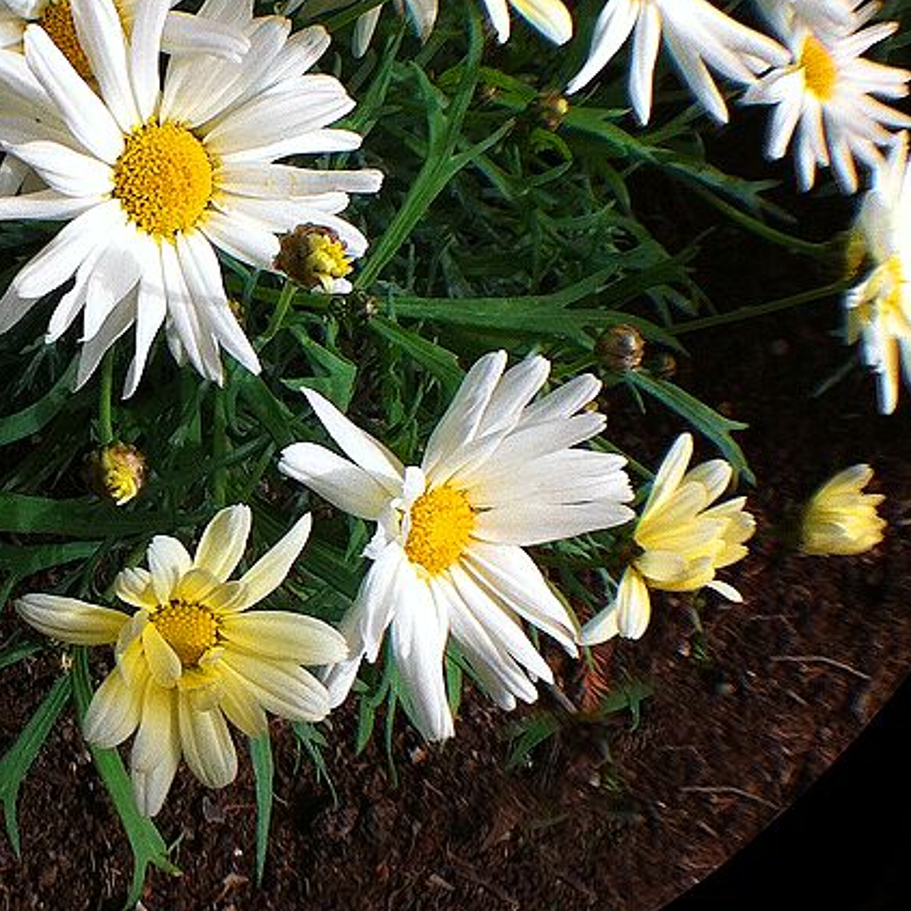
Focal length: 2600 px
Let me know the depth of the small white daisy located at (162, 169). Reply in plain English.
Relative to the camera, the small white daisy located at (162, 169) sits at a depth of 0.358 m.
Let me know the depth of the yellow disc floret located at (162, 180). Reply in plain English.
Relative to the camera, the yellow disc floret located at (162, 180) sits at a depth of 0.358 m.
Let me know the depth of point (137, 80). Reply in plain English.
Relative to the camera, point (137, 80) sits at a depth of 0.356 m.
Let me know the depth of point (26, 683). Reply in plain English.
Relative to the camera, point (26, 683) sits at a depth of 0.419 m.
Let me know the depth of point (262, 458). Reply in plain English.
Relative to the camera, point (262, 458) sits at a depth of 0.405 m.
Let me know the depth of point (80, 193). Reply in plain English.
Relative to the camera, point (80, 193) sits at a depth of 0.354 m.
